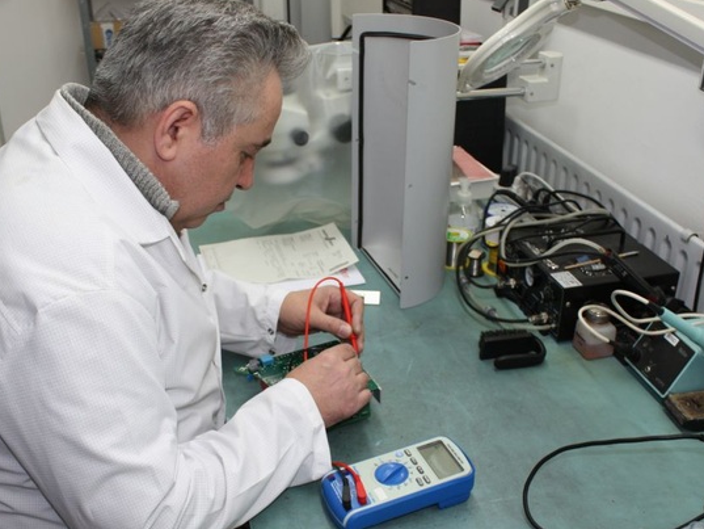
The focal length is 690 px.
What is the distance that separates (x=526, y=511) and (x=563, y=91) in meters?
1.13

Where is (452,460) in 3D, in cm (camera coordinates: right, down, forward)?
(12, 24, 85)

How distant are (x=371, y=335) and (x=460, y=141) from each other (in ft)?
2.29

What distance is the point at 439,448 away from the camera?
0.88 meters

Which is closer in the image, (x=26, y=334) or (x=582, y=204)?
(x=26, y=334)

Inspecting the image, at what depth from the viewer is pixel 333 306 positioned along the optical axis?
1166 mm

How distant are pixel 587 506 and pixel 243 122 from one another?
622mm

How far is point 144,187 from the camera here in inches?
32.4

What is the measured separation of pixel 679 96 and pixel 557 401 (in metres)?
0.63

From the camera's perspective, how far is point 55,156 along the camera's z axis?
2.57ft

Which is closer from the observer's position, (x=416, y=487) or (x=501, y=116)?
(x=416, y=487)

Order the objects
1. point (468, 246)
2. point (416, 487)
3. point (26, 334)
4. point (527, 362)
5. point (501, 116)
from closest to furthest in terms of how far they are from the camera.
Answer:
point (26, 334), point (416, 487), point (527, 362), point (468, 246), point (501, 116)

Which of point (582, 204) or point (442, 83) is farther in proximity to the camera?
point (582, 204)

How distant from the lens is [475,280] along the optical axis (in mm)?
1333

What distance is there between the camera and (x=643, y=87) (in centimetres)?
136

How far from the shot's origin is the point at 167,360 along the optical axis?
823 millimetres

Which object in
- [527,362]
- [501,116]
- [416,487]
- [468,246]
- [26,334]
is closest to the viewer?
[26,334]

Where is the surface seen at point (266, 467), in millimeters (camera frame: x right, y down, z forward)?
(-100, 239, 805)

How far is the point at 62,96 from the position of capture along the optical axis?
2.73 ft

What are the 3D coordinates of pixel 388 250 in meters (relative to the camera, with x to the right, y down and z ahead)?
(0.07, -0.03, 1.34)

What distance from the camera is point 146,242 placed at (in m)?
0.80

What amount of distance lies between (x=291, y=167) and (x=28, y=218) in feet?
2.69

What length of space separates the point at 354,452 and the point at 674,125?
865 millimetres
